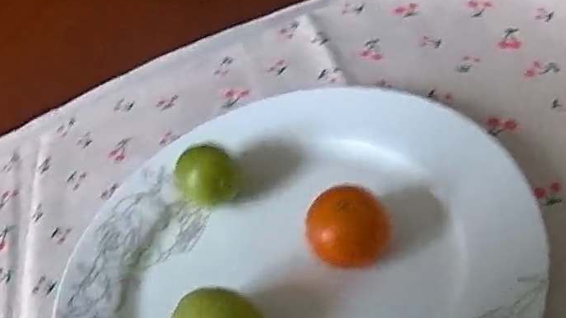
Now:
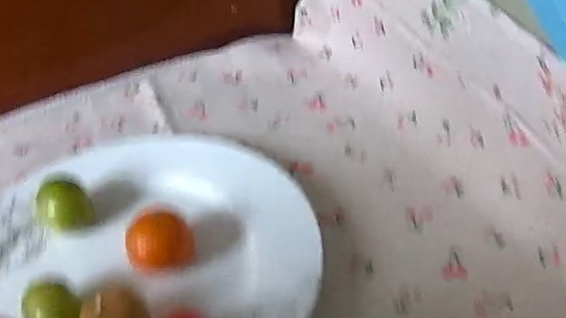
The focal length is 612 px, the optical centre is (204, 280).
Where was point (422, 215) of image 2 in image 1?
out of view
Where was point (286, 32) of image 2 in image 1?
out of view
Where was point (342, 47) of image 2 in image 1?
out of view
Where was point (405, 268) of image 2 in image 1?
out of view
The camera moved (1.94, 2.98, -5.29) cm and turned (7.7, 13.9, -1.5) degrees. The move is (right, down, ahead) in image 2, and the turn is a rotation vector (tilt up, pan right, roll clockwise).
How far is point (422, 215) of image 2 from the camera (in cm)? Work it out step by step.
Same point in image 1: out of view, so can't triangulate
Estimated depth ≈ 29.3 cm
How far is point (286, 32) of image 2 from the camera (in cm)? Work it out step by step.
Same point in image 1: out of view, so can't triangulate
Estimated depth ≈ 44.1 cm
